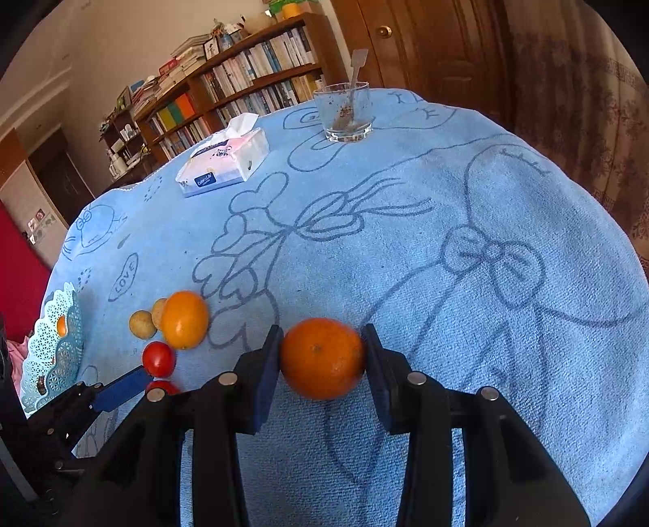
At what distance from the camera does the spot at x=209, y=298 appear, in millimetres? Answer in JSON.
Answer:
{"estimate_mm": 188}
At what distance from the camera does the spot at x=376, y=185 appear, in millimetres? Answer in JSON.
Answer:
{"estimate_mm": 216}
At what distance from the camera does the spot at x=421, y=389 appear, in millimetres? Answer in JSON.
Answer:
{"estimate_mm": 70}
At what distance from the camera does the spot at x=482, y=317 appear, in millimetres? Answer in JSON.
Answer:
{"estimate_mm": 114}
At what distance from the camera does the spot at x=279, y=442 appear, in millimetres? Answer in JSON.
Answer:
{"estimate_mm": 106}
